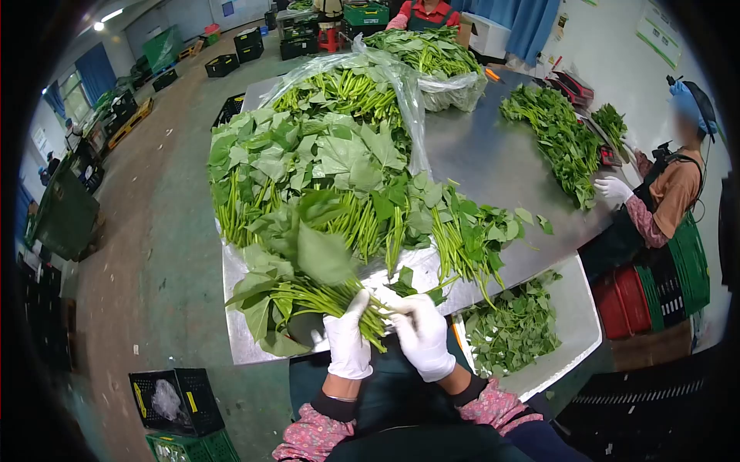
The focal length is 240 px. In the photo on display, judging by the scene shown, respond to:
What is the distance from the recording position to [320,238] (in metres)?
0.225

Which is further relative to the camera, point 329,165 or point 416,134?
point 416,134

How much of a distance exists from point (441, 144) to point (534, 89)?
0.645 meters

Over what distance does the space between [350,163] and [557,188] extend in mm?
794

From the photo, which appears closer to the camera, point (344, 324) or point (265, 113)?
point (344, 324)

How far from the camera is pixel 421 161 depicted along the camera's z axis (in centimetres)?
59.0

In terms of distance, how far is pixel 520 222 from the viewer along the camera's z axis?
0.594 m

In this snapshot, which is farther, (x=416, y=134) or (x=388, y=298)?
(x=416, y=134)

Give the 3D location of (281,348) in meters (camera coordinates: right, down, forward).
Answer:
(-0.137, 0.169, 0.291)

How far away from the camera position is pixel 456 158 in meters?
0.771

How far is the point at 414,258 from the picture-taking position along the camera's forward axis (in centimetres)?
54.0

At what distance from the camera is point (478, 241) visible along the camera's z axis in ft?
1.710

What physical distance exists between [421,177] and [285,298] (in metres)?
0.421

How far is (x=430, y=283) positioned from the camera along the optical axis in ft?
1.690

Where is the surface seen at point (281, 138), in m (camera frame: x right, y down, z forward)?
(-0.169, -0.164, 0.372)

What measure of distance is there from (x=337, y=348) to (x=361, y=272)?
22.6 cm

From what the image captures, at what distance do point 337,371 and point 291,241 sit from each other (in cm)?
19.2

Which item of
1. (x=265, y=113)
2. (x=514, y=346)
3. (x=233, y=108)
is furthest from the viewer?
(x=233, y=108)

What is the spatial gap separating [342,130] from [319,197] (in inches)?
8.35

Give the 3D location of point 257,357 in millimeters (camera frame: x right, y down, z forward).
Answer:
(-264, 280, 421)

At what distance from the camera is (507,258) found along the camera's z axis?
21.56 inches

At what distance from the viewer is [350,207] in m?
0.411

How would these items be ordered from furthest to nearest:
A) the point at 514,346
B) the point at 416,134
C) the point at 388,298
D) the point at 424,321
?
the point at 514,346, the point at 416,134, the point at 388,298, the point at 424,321
